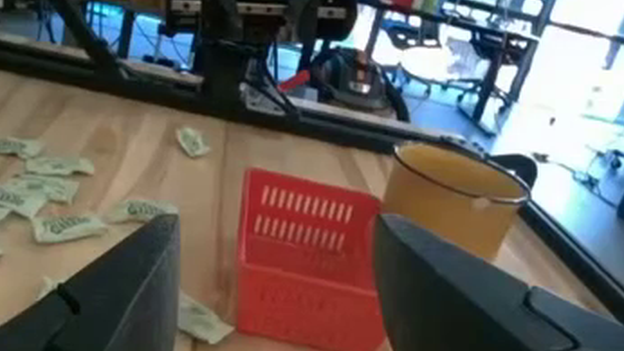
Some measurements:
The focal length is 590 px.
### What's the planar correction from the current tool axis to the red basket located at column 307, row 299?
Right 0.033 m; down 0.152 m.

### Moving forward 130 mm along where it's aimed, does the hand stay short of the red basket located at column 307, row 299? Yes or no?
Yes.

